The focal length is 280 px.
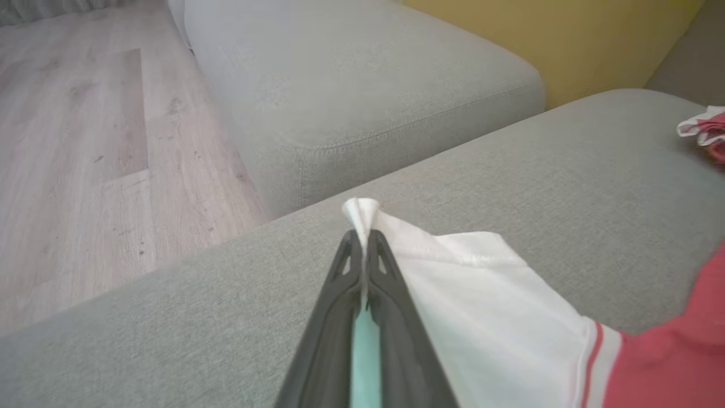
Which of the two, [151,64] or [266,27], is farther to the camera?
[151,64]

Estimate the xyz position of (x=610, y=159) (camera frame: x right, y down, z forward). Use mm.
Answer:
(254, -58, 274)

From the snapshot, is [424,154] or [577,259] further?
[424,154]

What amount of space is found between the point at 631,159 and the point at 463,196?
194mm

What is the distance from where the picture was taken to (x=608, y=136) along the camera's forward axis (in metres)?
0.308

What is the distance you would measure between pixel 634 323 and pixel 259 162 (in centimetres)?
44.8

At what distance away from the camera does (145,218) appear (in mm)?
709

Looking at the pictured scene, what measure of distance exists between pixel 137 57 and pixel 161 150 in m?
0.992

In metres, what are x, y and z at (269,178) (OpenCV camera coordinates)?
(-0.139, -0.056, 0.413)

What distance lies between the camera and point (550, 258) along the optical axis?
0.192 meters

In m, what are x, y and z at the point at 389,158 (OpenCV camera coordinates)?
(0.039, -0.082, 0.397)

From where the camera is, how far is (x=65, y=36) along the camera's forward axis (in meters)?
1.725

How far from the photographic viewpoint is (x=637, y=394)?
0.420 ft

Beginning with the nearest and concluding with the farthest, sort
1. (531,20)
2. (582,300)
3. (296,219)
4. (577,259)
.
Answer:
(582,300)
(577,259)
(296,219)
(531,20)

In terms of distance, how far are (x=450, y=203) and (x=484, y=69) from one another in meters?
0.368

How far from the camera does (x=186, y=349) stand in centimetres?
16.1

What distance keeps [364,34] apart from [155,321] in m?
0.571

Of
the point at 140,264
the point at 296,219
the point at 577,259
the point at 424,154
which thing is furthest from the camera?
the point at 140,264

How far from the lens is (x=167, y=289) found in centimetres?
19.9

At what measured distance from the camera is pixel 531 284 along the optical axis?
171mm

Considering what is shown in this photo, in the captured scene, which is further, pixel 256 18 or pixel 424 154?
pixel 256 18

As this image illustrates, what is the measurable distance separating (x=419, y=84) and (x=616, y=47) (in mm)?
384

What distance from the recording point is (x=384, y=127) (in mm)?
386
